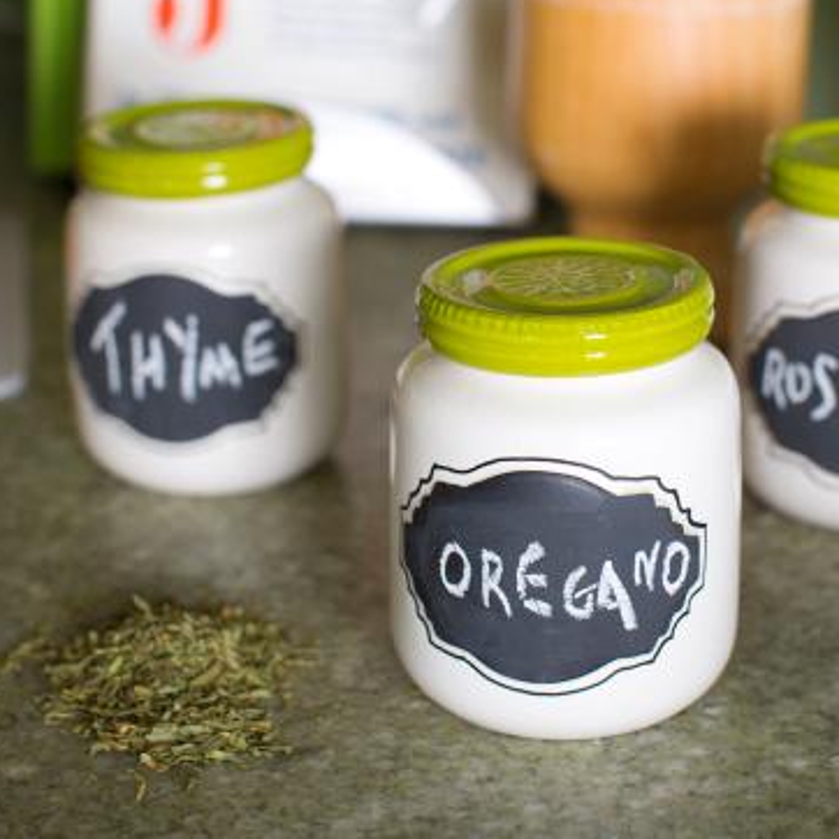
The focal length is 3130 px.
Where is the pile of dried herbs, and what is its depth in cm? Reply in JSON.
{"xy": [168, 687], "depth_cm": 65.3}
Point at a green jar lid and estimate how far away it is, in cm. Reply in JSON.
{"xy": [564, 307], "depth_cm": 62.8}
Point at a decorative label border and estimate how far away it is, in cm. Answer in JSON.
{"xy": [585, 476], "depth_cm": 61.4}
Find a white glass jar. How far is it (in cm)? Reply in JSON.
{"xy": [566, 490], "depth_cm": 61.5}
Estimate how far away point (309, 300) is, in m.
0.744
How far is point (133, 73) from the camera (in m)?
0.948
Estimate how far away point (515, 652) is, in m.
0.627
